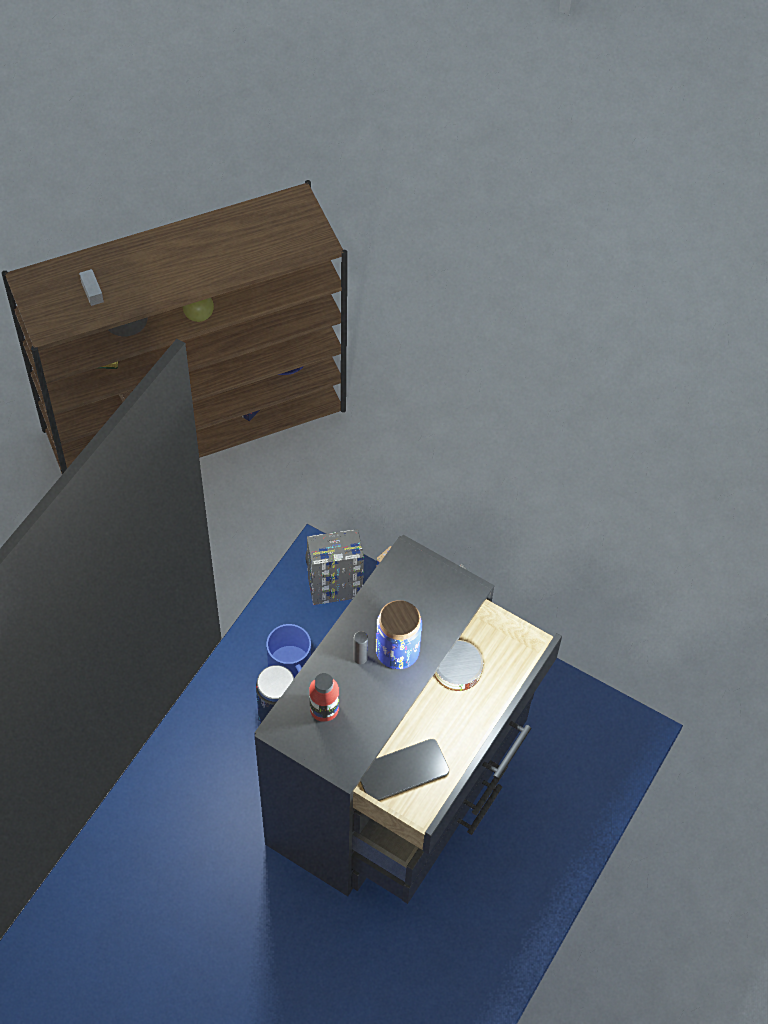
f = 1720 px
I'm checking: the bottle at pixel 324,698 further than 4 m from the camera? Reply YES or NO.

NO

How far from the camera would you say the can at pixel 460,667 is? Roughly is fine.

It's roughly 2.9 m from the lens.

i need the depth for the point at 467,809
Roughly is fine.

About 3.1 m from the camera.

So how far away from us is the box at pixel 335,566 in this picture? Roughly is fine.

Estimated at 3.4 m.

